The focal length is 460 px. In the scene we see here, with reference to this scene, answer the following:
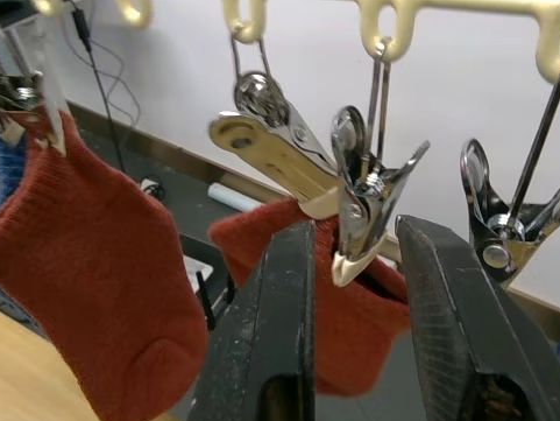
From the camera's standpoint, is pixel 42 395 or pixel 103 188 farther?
pixel 42 395

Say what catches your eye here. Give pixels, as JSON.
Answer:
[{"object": "metal clip", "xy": [363, 198]}]

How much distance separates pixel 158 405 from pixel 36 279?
0.13m

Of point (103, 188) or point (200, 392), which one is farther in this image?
point (103, 188)

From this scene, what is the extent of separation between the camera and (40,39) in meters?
0.95

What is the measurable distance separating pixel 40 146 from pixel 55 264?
53 mm

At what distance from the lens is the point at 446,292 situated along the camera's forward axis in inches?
2.79

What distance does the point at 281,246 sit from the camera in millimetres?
86

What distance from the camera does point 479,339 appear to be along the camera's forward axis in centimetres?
6.3

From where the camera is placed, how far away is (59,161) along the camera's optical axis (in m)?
0.20

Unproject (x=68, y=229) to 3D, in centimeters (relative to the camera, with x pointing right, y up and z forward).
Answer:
(-9.4, -0.8, 21.1)

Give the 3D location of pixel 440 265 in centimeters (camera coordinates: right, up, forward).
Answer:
(2.7, -0.9, 7.6)

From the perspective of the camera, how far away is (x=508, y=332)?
0.06 metres

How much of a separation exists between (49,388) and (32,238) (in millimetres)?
177

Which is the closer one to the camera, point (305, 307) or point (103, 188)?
point (305, 307)

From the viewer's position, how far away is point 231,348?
0.219ft

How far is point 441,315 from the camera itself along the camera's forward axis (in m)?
0.07

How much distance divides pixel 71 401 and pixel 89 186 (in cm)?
18.1
